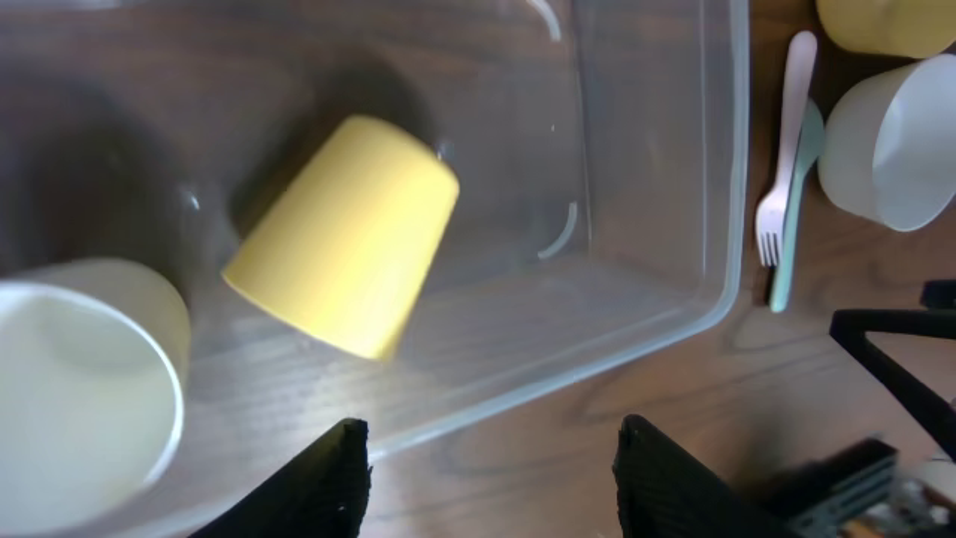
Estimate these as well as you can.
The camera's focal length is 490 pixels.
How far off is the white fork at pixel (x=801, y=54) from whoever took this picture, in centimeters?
It's about 33 cm away.
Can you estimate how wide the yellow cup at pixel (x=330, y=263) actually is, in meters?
0.06 m
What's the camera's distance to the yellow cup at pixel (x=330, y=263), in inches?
7 in.
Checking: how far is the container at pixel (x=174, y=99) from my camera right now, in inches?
Roughly 8 in from the viewpoint.
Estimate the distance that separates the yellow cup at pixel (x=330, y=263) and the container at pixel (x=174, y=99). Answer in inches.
Close to 4 in.
